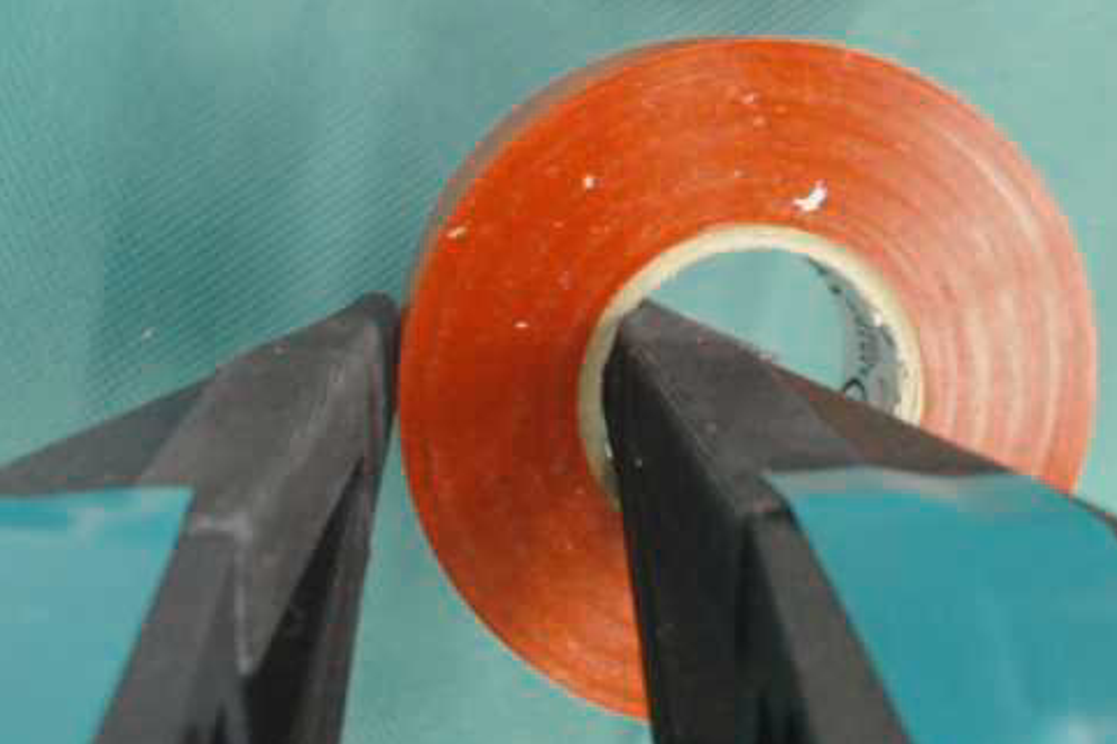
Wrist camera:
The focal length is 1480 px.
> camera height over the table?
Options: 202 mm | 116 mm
202 mm
